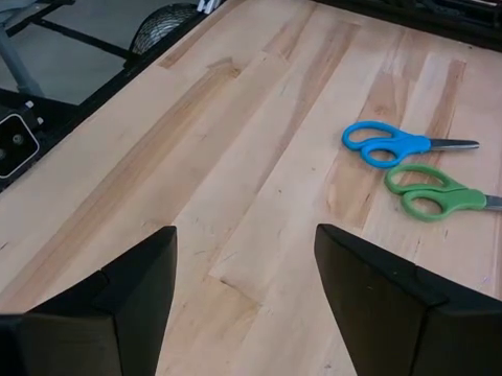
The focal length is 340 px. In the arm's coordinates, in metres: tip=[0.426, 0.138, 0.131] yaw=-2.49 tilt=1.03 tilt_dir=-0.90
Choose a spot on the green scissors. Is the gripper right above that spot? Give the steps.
Green scissors: at (455, 197)
Spot straight below the gripper: (245, 349)
Gap right in the picture ≈ 0.176 m
Gap up in the picture ≈ 0.111 m
Picture right, in the arm's axes = (cos(yaw), sin(yaw)) = (cos(-2.49), sin(-2.49)) = (-0.795, -0.606)
Picture up, in the arm's axes = (-sin(yaw), cos(yaw)) = (0.606, -0.795)
Move = gap right * picture right + gap up * picture up = 0.176 * (-0.795, -0.606) + 0.111 * (0.606, -0.795) = (-0.073, -0.195) m
Goal = tip + move = (0.426, 0.138) + (-0.073, -0.195) = (0.353, -0.057) m
Distance to move = sqrt((-0.073)^2 + (-0.195)^2) = 0.208 m
Lined up (within 0.02 m)? 0.208 >= 0.02, so no
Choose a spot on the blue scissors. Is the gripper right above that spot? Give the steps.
Blue scissors: at (404, 144)
Spot straight below the gripper: (245, 349)
Gap right in the picture ≈ 0.151 m
Gap up in the picture ≈ 0.169 m
Picture right, in the arm's axes = (cos(yaw), sin(yaw)) = (cos(-2.49), sin(-2.49)) = (-0.795, -0.606)
Picture up, in the arm's axes = (-sin(yaw), cos(yaw)) = (0.606, -0.795)
Move = gap right * picture right + gap up * picture up = 0.151 * (-0.795, -0.606) + 0.169 * (0.606, -0.795) = (-0.018, -0.226) m
Goal = tip + move = (0.426, 0.138) + (-0.018, -0.226) = (0.408, -0.088) m
Distance to move = sqrt((-0.018)^2 + (-0.226)^2) = 0.227 m
Lined up (within 0.02 m)? 0.227 >= 0.02, so no
